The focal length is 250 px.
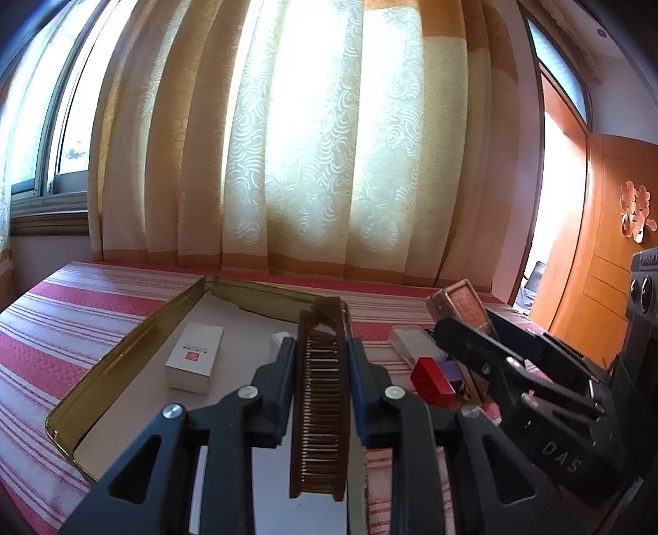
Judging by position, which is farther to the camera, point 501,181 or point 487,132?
point 501,181

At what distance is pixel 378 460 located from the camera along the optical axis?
160 mm

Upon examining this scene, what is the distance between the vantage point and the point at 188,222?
0.415 metres

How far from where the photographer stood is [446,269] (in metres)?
0.596

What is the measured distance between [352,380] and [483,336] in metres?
0.068

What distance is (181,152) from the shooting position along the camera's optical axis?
0.360 meters

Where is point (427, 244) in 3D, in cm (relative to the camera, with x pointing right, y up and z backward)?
(25.2, 8.8, -56.0)

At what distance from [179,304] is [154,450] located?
23.4 centimetres

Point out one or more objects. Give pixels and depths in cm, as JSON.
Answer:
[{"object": "brown comb", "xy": [320, 395], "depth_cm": 9.6}]

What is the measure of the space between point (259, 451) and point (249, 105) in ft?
1.541

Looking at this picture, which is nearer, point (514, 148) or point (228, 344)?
point (228, 344)

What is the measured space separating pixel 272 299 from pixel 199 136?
0.316 m

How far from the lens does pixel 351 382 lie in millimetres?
94

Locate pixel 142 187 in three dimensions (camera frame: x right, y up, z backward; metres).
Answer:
(-0.334, 0.176, -0.358)

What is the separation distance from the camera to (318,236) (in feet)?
1.604

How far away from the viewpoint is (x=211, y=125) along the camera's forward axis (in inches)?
13.60

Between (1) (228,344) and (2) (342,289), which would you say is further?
(2) (342,289)

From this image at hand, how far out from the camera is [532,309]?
129.1 cm
